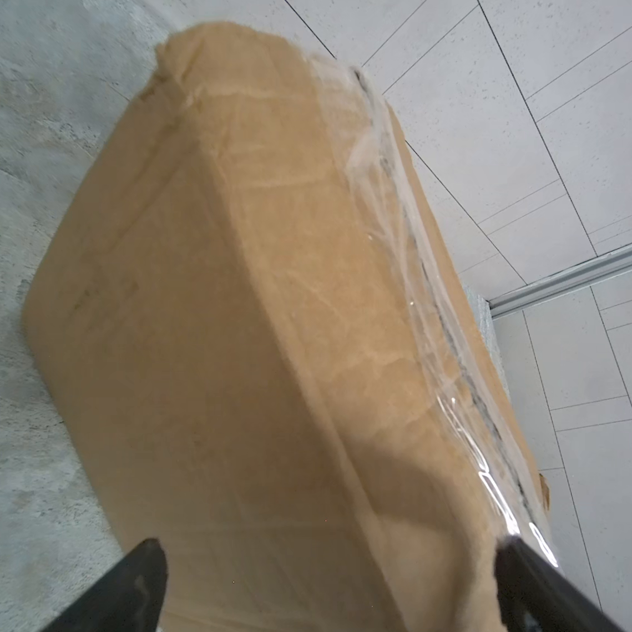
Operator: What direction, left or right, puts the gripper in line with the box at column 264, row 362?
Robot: left
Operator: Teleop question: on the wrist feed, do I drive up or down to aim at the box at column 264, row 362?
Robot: up
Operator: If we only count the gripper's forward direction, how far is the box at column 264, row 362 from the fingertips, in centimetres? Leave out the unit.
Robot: 1.3
